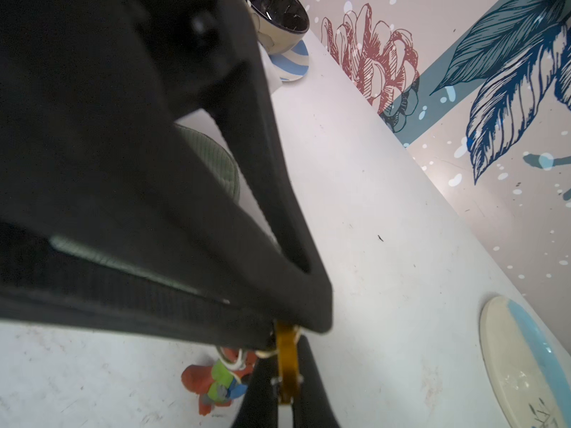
What distance is point 329,376 from the camera at? (in cm)
That's 21 centimeters.
Which one's nearer, point 485,162 or the orange clasp at 286,371?
The orange clasp at 286,371, by the look of it.
Give the depth of point 383,186 relative to the camera. (in cm)
Depth: 38 centimeters.
